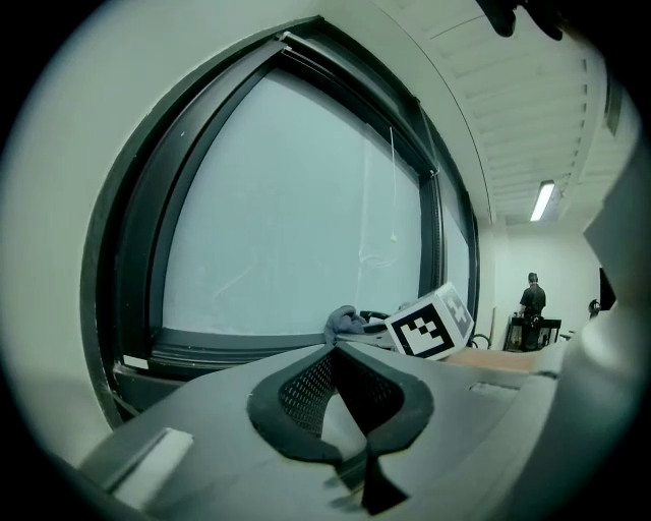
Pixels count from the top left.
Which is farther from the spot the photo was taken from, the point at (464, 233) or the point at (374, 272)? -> the point at (464, 233)
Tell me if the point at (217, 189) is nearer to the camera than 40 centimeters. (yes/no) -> yes
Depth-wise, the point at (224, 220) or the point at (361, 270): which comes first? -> the point at (224, 220)
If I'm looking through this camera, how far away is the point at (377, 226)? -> 45.3 centimeters
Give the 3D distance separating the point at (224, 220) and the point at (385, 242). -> 43.2 centimeters
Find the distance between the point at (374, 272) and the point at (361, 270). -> 5.7 centimeters
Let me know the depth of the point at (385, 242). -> 46.9 centimeters
